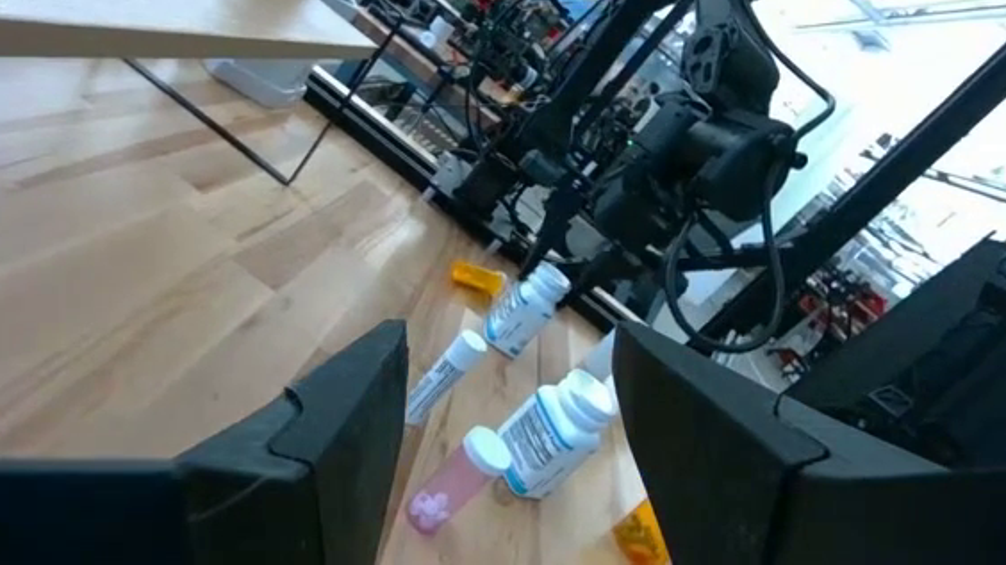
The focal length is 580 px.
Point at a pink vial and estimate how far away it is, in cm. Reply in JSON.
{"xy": [478, 460], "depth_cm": 28.6}
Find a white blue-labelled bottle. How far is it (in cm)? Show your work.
Location: (523, 312)
Edge pixels: (493, 344), (559, 271)
Apparent size = √((559 − 493)² + (344 − 271)²) = 98 px
Actual size ≈ 9.2 cm
Depth = focal length × actual size ÷ apparent size = 580 × 9.2 ÷ 98 = 54.4 cm
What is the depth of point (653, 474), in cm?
8.8
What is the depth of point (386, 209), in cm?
62.7
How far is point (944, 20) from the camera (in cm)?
364.6
